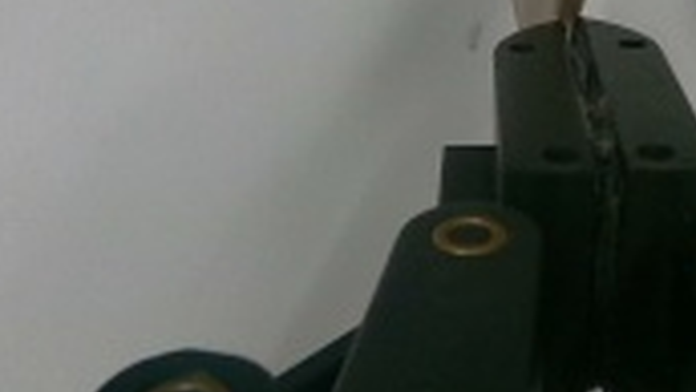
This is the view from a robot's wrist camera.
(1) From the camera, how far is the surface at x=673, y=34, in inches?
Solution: roughly 5.5 in
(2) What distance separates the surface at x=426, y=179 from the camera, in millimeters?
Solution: roughly 142 mm
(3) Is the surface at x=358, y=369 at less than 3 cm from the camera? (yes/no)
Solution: no
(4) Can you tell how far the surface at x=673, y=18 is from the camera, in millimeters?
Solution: roughly 139 mm
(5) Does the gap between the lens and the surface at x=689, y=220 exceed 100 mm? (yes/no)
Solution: no
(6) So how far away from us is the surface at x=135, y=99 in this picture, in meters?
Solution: roughly 0.156 m
